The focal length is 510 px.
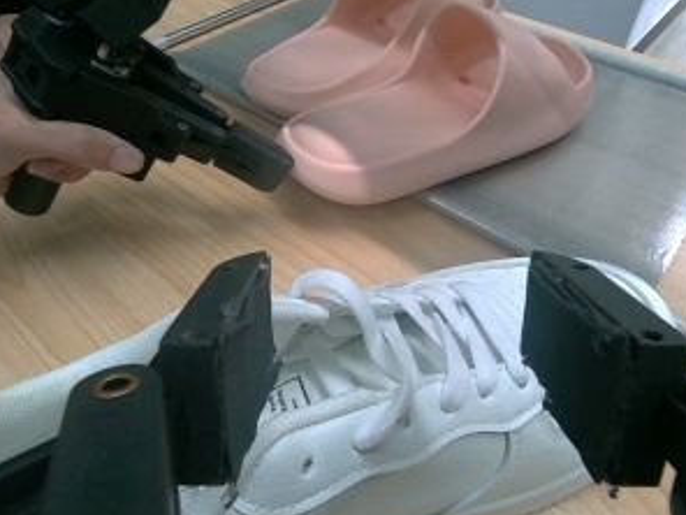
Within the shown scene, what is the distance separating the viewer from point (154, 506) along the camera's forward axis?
4.9cm

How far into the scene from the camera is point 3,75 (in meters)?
0.226

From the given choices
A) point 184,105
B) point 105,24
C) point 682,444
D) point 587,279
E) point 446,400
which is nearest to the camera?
point 682,444

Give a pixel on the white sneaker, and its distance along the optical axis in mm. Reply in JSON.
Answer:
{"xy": [376, 444], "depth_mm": 127}

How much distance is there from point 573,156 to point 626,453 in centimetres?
31.7

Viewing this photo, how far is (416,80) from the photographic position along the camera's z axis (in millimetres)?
361

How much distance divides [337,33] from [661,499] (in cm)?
38.1

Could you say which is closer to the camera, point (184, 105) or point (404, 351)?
point (404, 351)

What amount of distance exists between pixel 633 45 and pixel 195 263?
181.9 cm

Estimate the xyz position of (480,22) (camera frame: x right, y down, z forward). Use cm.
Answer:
(10.0, -17.0, 35.9)

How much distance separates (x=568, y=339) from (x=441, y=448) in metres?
0.073

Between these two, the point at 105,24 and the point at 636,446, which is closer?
the point at 636,446

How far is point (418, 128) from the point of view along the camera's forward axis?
0.323 m

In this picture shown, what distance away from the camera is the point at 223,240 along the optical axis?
1.005 feet

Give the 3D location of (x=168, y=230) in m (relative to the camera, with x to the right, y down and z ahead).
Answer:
(-0.107, -0.016, 0.313)

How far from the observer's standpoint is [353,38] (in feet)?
1.357

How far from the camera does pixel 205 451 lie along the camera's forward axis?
0.237ft

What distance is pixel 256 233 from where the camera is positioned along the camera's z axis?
309 mm
